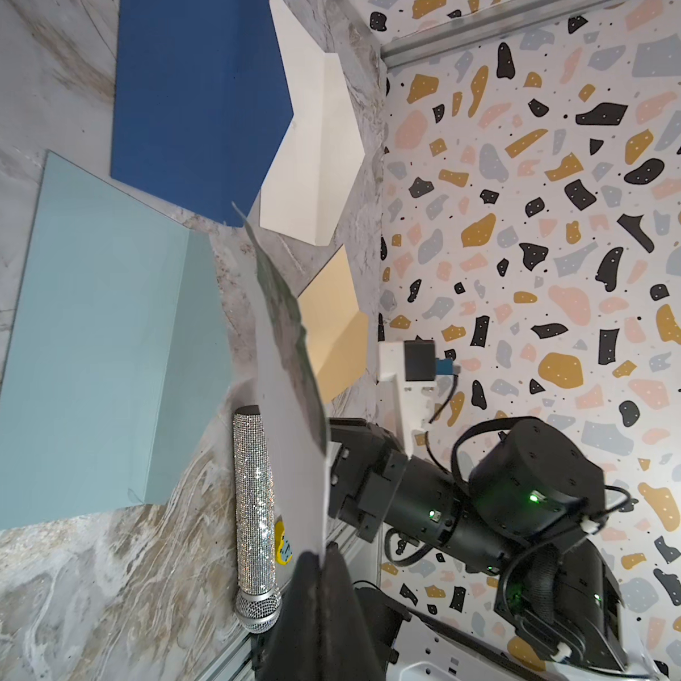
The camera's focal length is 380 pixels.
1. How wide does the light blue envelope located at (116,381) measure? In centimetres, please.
17.9cm
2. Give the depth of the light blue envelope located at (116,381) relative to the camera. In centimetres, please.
28.6cm
